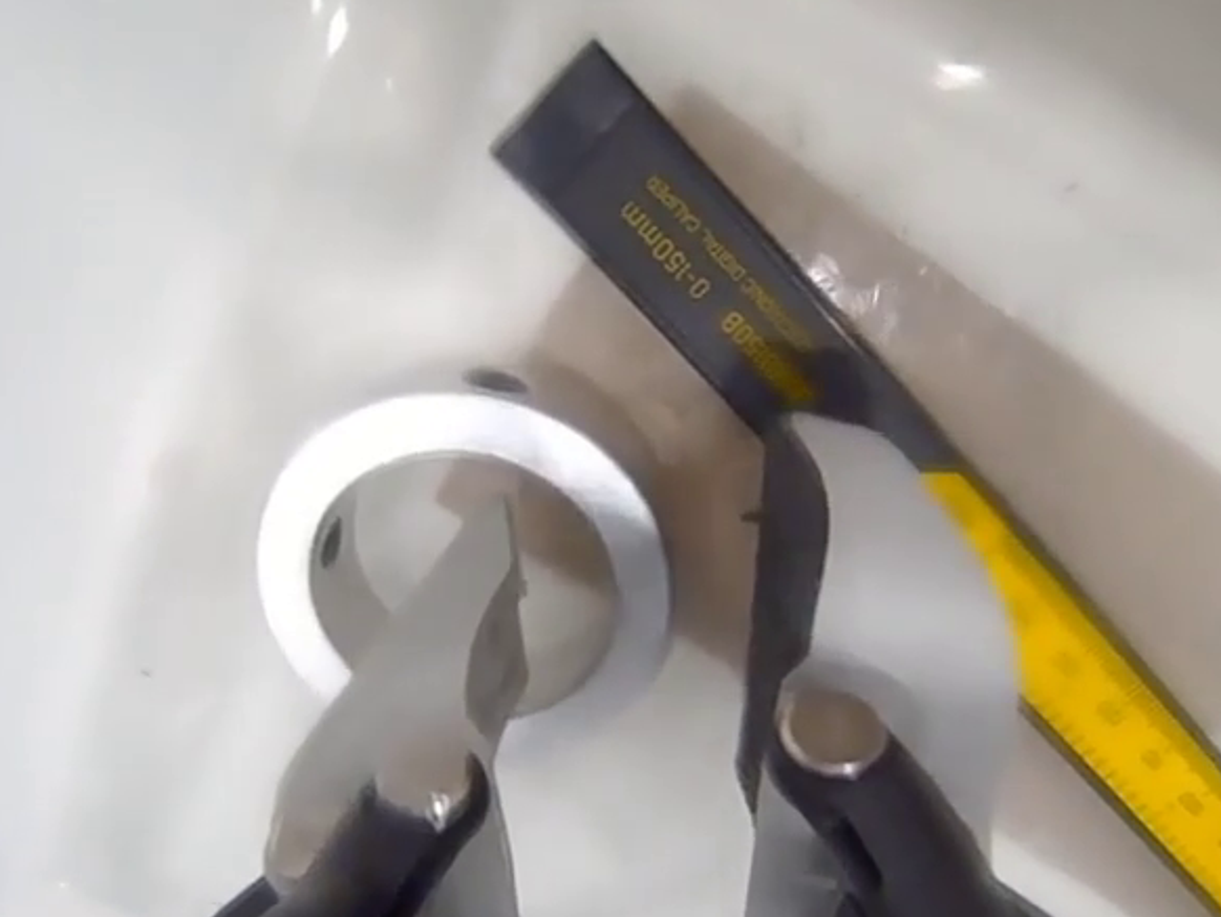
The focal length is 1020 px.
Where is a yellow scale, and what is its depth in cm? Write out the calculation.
Pixel: (1091, 695)
Edge pixels: (1077, 762), (1160, 686)
Span in the image = sqrt((1160 - 1077)**2 + (762 - 686)**2) = 113 px
Real span ~ 1.4 cm
Distance from the camera = focal length * real span / span in the image = 1020 * 1.4 / 113 = 12.6 cm
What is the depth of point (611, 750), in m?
0.142
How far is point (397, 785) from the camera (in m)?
0.084
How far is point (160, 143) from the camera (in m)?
0.110
